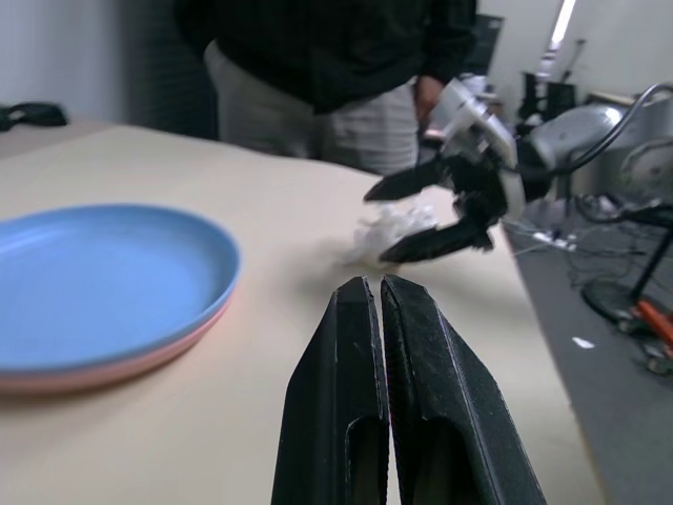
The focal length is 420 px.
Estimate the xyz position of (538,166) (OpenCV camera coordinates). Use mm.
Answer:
(153, -67, 313)

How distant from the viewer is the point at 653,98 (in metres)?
0.293

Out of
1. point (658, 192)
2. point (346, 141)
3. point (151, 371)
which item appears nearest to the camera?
point (151, 371)

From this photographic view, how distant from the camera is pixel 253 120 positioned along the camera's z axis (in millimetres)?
825

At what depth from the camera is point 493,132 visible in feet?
0.983

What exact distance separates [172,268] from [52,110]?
1.814ft

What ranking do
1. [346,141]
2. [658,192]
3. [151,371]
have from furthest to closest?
1. [346,141]
2. [658,192]
3. [151,371]

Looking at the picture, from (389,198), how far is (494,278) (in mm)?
139

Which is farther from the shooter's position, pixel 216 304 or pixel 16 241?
pixel 16 241

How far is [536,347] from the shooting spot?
31.6 centimetres

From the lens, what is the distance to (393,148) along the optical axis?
32.58 inches

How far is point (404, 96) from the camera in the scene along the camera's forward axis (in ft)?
2.664

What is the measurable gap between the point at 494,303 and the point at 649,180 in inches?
5.73

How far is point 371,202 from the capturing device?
1.124 feet

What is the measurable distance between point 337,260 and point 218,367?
0.161 metres

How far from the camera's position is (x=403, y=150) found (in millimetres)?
835

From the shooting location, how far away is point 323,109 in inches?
31.59

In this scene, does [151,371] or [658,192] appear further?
[658,192]

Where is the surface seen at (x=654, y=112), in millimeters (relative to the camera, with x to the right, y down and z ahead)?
(226, -102, 292)

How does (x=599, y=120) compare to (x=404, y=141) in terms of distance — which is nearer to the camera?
(x=599, y=120)

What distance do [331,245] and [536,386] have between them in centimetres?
21.0

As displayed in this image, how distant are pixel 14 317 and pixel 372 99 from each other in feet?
2.274

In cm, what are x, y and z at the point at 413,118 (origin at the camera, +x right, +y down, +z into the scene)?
(15.3, -27.3, 83.1)
